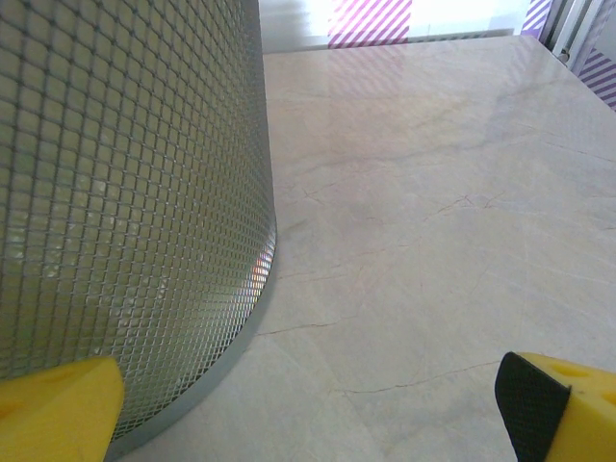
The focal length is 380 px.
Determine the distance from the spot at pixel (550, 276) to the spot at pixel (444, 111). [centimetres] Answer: Best guess: 16.2 cm.
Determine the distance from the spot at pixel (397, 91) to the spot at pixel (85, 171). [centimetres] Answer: Best guess: 29.9 cm.
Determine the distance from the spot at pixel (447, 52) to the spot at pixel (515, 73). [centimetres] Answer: Best guess: 6.9 cm.
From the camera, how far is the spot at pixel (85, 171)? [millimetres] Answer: It's 77 mm away.
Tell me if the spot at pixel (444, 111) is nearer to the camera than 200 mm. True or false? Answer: False.
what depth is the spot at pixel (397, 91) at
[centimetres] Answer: Close to 32.6 cm.
